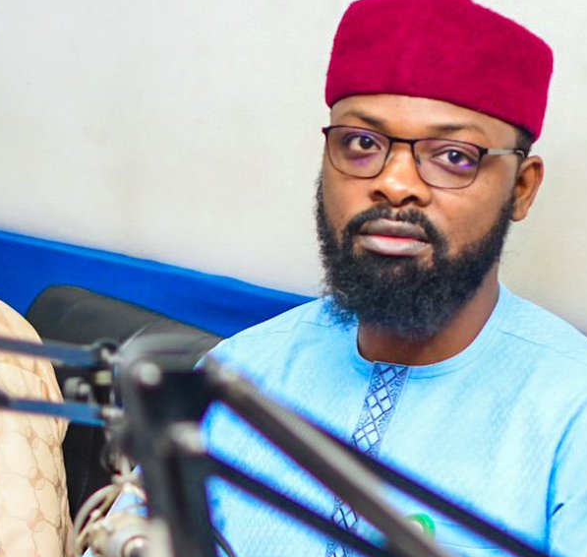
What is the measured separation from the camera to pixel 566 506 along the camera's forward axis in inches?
59.1

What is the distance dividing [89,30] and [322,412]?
121cm

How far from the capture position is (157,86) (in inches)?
102

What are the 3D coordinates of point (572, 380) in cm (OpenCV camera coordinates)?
(32, 12, 158)

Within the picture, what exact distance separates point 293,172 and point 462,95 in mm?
784

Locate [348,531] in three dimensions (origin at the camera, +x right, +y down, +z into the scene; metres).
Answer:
(0.02, 0.11, 0.62)

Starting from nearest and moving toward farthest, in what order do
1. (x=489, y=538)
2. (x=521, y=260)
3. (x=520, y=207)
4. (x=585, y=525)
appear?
(x=489, y=538)
(x=585, y=525)
(x=520, y=207)
(x=521, y=260)

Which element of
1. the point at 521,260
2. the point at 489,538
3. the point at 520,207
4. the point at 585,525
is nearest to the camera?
the point at 489,538

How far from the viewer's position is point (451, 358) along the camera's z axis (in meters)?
1.67

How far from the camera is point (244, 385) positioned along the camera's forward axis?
24.8 inches

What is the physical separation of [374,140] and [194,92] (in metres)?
0.89

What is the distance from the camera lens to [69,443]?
2131 mm

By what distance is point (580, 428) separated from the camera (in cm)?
153

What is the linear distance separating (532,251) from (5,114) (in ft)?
4.10

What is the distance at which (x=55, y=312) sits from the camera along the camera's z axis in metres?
2.30

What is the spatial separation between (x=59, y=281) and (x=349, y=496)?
218 cm

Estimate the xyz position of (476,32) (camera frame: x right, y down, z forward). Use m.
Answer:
(0.22, -0.29, 1.67)

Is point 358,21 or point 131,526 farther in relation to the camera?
point 358,21

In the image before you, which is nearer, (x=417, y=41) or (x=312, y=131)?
(x=417, y=41)

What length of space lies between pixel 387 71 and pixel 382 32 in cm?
5

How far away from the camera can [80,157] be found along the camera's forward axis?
2.73 meters

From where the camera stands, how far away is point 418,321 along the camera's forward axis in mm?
1644
